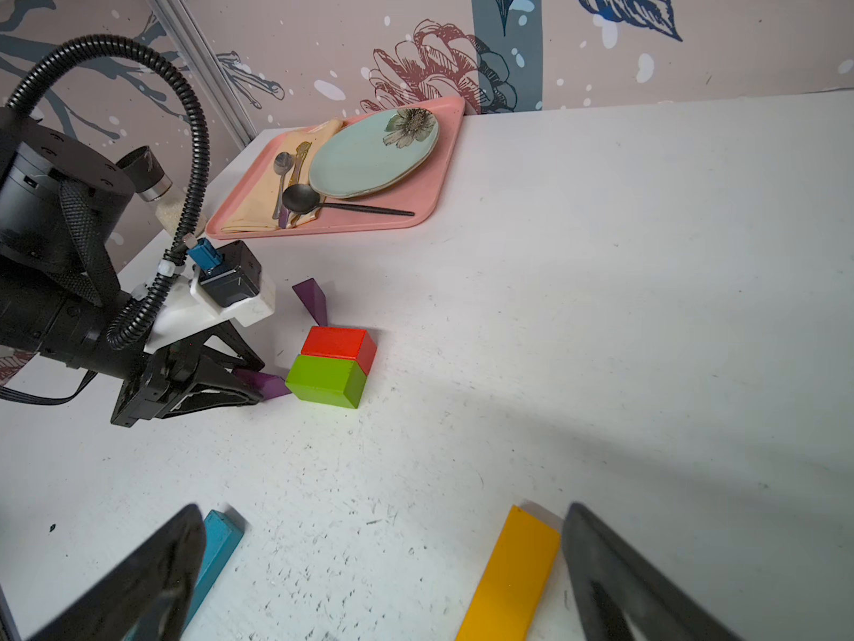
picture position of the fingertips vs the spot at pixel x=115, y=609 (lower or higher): higher
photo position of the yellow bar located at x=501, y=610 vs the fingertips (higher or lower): lower
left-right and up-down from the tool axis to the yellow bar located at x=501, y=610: right: 6 centimetres; down: 13 centimetres
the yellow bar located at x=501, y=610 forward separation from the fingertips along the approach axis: 4 centimetres
